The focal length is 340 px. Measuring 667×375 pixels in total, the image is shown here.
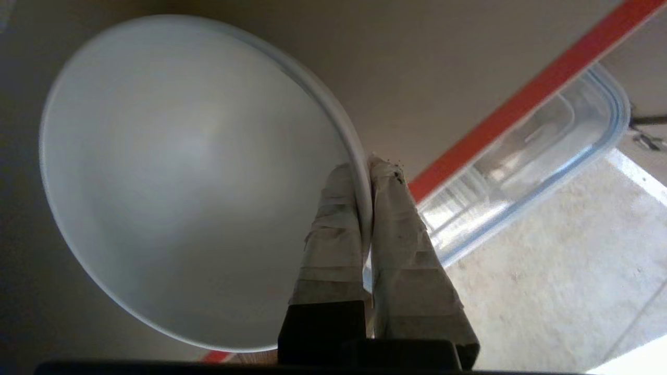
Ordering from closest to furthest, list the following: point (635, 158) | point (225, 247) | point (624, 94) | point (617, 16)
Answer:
point (617, 16) → point (225, 247) → point (624, 94) → point (635, 158)

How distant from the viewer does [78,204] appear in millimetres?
132

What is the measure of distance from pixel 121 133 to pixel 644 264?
28.40 inches

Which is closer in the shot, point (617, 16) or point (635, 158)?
point (617, 16)

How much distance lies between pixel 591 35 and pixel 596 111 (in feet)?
0.651

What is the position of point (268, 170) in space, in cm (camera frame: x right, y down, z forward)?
(-3.2, -0.9, 16.0)

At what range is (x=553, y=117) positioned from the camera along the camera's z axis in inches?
11.68

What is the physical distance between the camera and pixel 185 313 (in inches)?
5.71

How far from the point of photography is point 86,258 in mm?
132

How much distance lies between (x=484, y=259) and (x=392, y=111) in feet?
1.823

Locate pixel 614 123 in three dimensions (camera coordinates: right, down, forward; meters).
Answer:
(0.231, -0.055, 0.276)

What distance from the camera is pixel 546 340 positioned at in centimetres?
60.1

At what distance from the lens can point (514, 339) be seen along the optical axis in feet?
2.038

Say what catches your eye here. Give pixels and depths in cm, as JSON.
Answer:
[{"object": "dish", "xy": [182, 176], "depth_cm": 15.9}]

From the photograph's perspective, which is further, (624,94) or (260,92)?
(624,94)

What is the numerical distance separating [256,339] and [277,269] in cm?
3.1

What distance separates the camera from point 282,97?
0.140m

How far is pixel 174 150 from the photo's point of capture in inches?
6.07
